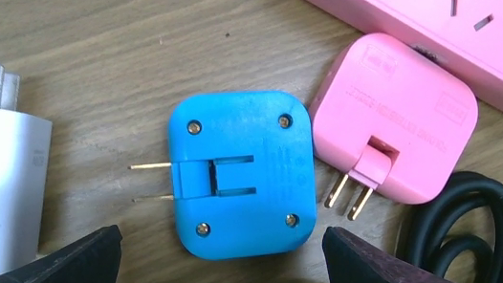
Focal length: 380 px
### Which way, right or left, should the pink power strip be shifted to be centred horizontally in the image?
Left

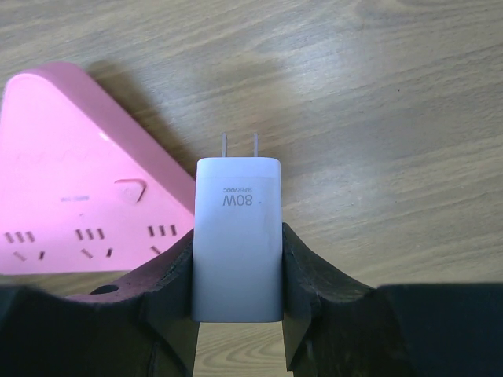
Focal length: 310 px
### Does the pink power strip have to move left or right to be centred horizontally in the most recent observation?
Right

